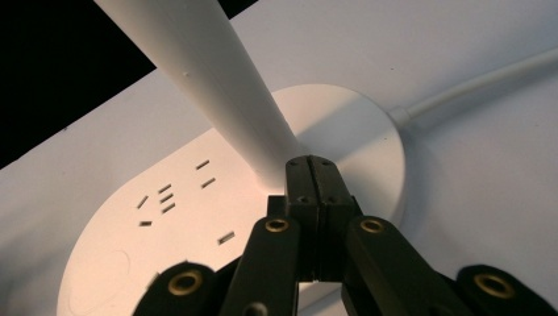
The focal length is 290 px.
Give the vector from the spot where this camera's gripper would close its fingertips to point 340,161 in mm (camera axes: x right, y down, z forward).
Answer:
(18, -5, 13)

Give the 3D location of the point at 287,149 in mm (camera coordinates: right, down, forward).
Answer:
(3, -3, 91)

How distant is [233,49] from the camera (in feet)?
0.243

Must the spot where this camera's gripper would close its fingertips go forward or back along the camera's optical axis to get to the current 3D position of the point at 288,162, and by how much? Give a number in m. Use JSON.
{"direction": "back", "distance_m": 0.018}

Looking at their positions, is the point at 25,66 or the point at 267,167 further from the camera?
the point at 25,66

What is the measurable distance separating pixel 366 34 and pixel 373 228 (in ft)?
0.577

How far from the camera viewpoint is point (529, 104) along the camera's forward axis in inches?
5.45

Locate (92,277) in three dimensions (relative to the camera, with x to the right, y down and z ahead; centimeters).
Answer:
(-9.1, 5.9, 13.9)

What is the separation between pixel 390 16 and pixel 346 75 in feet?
0.194

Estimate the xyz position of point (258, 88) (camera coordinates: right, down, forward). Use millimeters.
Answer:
(-6, -21, 87)

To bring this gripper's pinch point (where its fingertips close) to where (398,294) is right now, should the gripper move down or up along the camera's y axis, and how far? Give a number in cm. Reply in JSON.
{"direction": "down", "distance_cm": 1.7}

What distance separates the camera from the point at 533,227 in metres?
0.114

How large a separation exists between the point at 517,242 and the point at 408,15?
6.25 inches

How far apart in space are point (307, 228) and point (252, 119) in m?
0.038

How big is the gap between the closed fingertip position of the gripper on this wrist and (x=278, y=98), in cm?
6.3

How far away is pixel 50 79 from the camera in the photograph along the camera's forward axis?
29.0cm

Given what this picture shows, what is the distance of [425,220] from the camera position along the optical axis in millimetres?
129

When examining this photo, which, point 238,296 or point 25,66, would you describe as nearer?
point 238,296

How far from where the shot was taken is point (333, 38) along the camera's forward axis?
21.5 cm

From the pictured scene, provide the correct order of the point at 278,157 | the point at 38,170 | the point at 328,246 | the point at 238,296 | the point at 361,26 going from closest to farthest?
the point at 238,296 < the point at 328,246 < the point at 278,157 < the point at 361,26 < the point at 38,170

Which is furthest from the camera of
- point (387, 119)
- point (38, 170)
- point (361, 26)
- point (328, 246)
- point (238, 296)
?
point (38, 170)

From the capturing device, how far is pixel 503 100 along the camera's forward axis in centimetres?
14.4

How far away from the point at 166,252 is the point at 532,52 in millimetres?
214

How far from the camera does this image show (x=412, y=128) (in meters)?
0.155

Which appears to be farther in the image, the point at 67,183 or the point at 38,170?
the point at 38,170

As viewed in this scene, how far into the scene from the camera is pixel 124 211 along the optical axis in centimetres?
15.4
